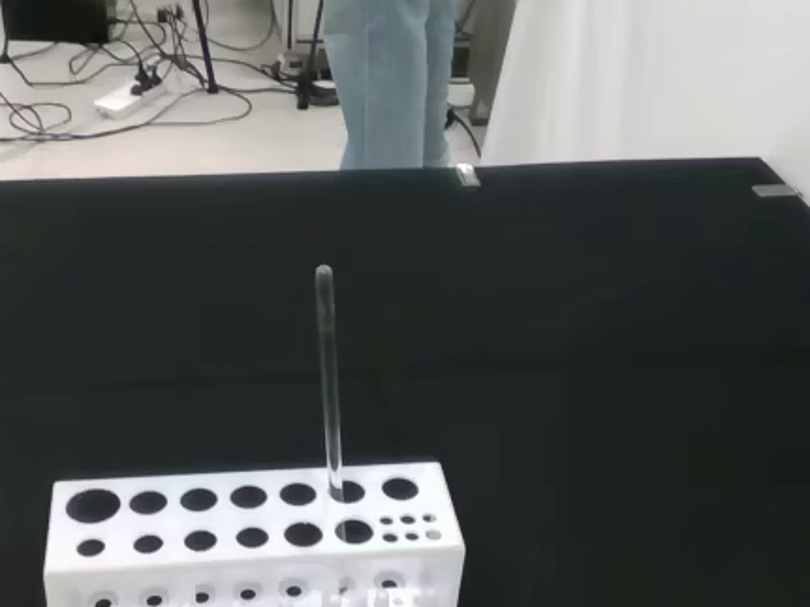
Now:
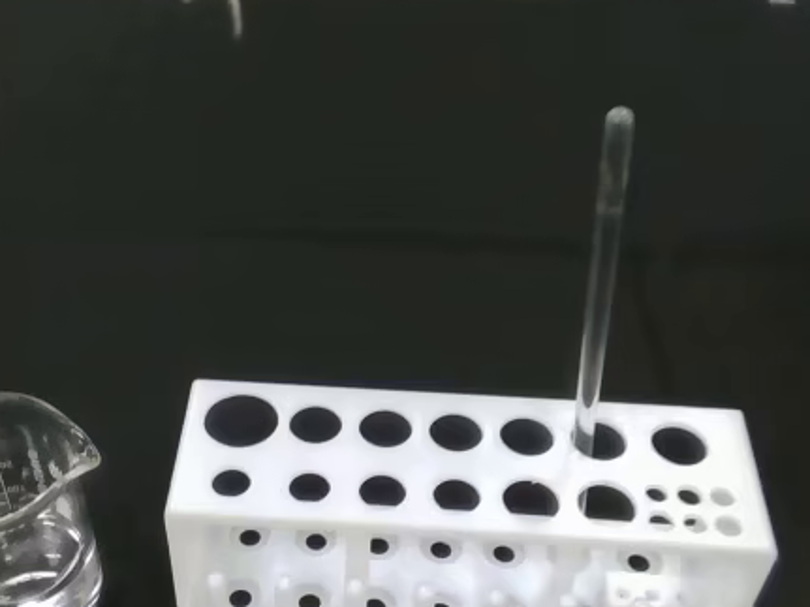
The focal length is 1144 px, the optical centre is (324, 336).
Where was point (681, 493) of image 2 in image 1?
[402, 518]
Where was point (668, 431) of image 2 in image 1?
[392, 480]
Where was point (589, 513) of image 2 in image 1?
[343, 538]
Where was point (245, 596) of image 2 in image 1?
out of view
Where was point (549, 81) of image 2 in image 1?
[302, 254]
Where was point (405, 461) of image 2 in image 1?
[214, 519]
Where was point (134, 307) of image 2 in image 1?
out of view
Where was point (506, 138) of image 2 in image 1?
[273, 298]
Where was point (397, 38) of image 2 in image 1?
[181, 229]
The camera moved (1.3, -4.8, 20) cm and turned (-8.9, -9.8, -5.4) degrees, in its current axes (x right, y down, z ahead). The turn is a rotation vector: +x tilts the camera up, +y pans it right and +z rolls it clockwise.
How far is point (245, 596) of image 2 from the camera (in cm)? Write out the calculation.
In image 1: out of view, so can't triangulate
Depth by eye ~ 51.4 cm
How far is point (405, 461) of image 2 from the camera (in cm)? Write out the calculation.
In image 1: (214, 519)
Lens distortion: small
With the camera's turn undone = (214, 519) rotated by (8.9, 9.8, 5.4) degrees = (402, 338)
Shift in y = 338 - 461 = -123 px
Pixels from centre = 338 - 336 = 2 px
Depth = (focal length * move down - pixels from centre * move ahead) / shift = (1144 * (-4.8) - 2 * 20) / (-123) = (-5491.2 - 40) / (-123) = -5531.2 / (-123) = 45.0 cm
